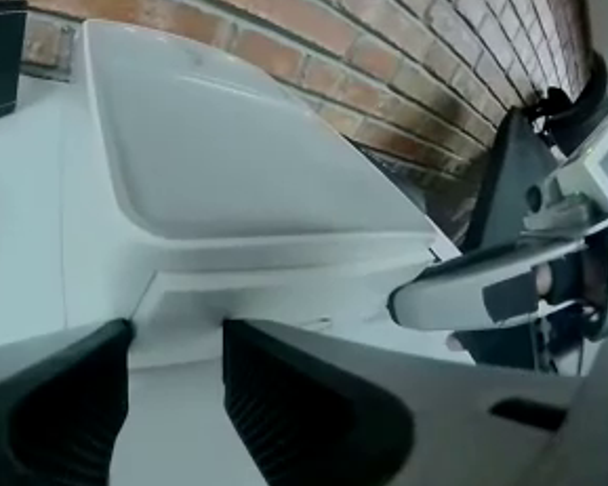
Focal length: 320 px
| the spot at (142, 19) distance from lens | 23 centimeters |
| depth reading for the spot at (278, 339) | 9 centimeters |
| the spot at (440, 179) depth value | 92 centimeters |
| the spot at (112, 68) → the spot at (278, 339) length | 16 centimeters |
| viewer distance to the spot at (112, 68) | 13 centimeters |
| depth reading for the spot at (64, 221) | 13 centimeters |
